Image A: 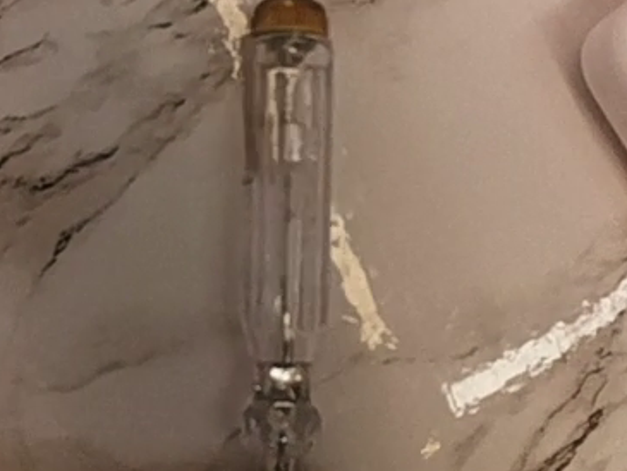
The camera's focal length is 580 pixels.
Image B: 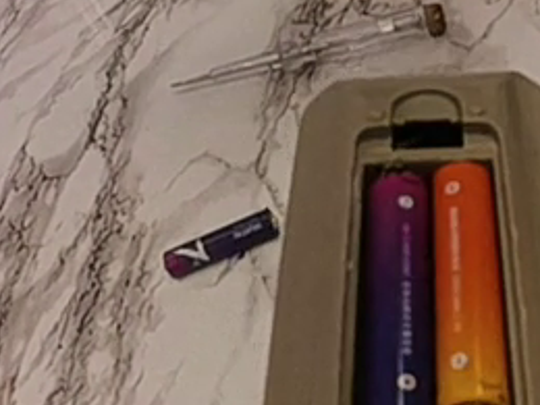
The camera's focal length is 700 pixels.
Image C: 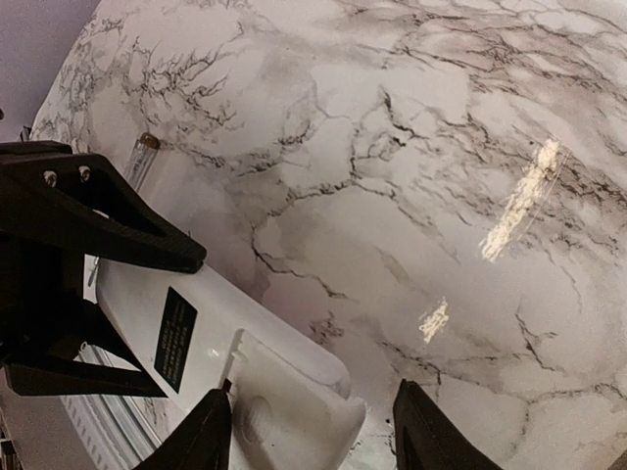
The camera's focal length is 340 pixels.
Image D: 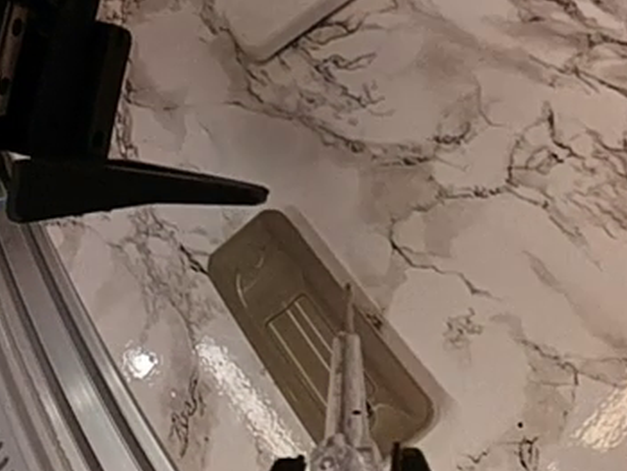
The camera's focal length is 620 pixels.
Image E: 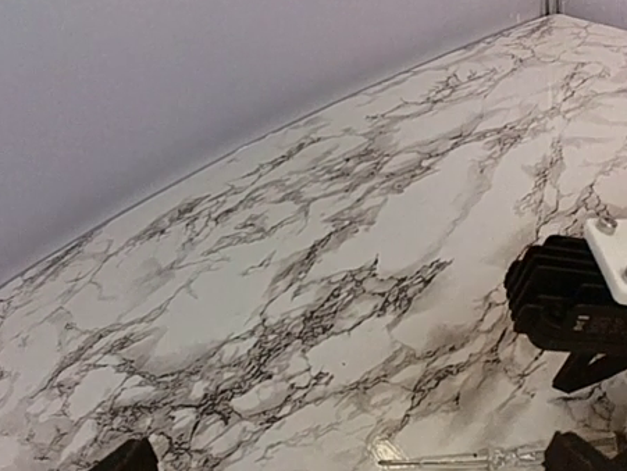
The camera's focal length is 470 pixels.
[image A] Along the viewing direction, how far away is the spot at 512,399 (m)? 0.102 m
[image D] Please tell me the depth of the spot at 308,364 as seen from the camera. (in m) 0.265 m
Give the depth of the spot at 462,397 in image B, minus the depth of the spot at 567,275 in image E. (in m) -0.038 m
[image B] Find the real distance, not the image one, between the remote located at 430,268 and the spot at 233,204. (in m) 0.173 m
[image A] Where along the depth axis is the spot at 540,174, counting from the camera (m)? 0.103 m
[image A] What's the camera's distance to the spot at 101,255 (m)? 0.097 m
